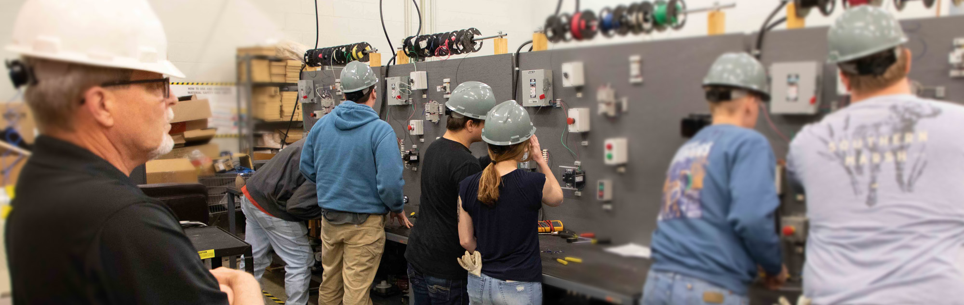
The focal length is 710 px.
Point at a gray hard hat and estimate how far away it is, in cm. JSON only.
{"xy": [738, 73], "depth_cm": 297.0}
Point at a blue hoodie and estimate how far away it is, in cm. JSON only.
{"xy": [719, 209], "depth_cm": 298.0}
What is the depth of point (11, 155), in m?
2.364
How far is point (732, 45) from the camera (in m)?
2.968
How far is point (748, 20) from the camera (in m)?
2.967
